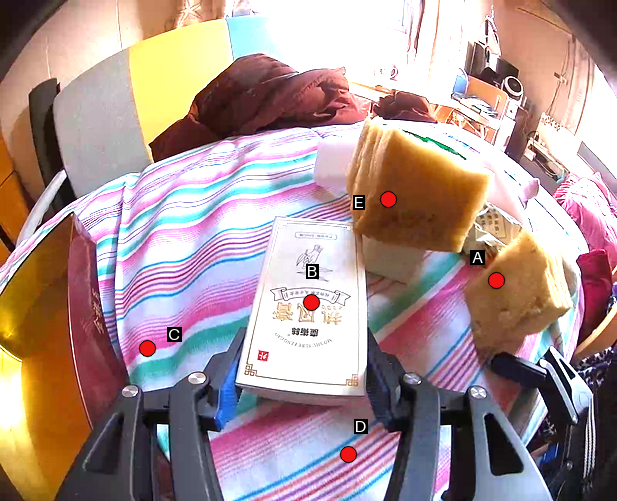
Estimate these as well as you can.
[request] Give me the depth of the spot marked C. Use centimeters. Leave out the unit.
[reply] 12.6
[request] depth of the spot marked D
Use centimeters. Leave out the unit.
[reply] 10.1
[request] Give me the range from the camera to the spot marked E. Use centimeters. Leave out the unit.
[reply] 10.7
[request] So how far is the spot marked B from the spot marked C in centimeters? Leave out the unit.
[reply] 11.5
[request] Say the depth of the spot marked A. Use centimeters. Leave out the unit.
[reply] 13.3
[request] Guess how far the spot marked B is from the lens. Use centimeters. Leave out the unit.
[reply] 10.4
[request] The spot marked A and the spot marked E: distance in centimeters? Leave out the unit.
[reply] 11.3
